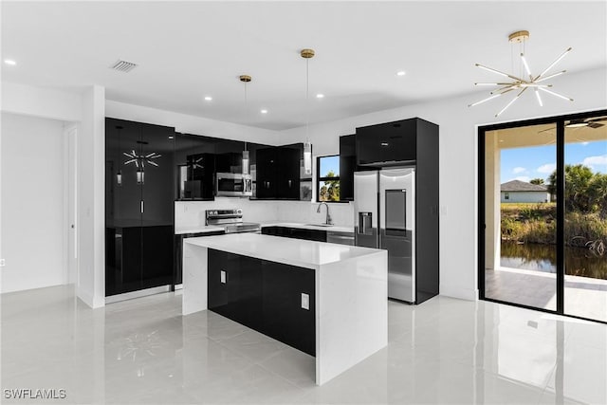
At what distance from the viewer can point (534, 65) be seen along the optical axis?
372 cm

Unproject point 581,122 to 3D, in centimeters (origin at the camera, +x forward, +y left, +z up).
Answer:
(404, -314, 90)

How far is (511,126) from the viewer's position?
454 cm

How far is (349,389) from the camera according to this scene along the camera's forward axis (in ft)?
8.40

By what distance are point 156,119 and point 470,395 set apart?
17.4ft

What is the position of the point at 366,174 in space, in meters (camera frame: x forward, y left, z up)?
(5.08, -0.89, 0.40)

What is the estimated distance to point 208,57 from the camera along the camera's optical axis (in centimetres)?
349

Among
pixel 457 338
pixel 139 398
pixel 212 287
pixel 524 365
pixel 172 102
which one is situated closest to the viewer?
pixel 139 398

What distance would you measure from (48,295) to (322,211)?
437 cm

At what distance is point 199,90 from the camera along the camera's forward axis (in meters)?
4.55

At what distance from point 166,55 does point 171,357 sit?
2.76 m

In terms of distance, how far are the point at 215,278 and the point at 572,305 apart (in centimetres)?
412

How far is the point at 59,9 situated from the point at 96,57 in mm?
933

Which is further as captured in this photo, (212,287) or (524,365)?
(212,287)

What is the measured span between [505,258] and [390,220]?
5.11 ft

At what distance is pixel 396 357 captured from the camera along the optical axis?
3057 mm

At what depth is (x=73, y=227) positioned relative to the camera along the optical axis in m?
5.26

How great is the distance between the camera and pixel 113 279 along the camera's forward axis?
4.58 m

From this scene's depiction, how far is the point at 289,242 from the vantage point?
3.87 m

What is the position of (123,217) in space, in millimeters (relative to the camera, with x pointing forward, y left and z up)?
(4656, 2337, -197)

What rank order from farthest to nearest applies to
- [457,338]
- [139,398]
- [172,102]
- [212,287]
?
[172,102], [212,287], [457,338], [139,398]

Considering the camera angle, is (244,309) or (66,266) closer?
(244,309)

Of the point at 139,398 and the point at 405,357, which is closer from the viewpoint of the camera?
the point at 139,398
